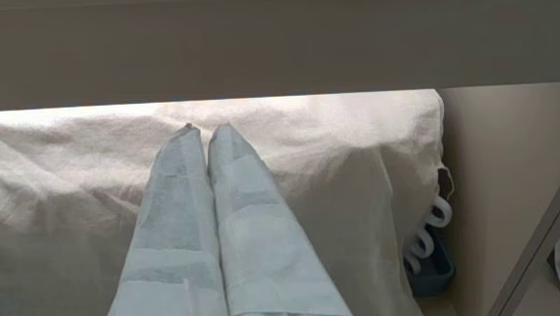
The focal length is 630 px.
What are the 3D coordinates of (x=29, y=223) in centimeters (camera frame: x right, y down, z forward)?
(-29.8, 7.7, 70.4)

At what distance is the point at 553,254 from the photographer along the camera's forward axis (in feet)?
3.058

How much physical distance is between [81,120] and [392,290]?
431mm

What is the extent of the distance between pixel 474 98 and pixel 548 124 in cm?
13.6

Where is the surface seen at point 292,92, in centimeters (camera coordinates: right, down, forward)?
(0.8, -5.2, 50.7)

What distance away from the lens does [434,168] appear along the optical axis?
0.796 metres

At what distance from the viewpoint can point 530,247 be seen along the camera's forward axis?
717 mm

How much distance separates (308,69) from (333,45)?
26 mm

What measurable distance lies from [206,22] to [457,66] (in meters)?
0.202

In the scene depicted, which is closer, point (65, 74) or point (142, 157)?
point (65, 74)

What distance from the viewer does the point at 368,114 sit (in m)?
0.780

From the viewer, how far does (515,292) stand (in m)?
0.767

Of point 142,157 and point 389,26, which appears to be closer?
point 389,26

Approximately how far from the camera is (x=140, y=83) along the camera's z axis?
1.542 ft

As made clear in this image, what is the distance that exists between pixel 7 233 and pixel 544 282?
0.710 meters

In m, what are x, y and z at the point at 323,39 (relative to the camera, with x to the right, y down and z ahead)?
(0.029, -0.087, 0.475)

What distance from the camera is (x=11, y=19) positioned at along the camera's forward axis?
0.409 meters

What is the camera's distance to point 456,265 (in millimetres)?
854

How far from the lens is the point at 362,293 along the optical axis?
0.778m

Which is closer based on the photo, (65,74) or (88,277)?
(65,74)

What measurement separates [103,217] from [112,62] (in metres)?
0.313
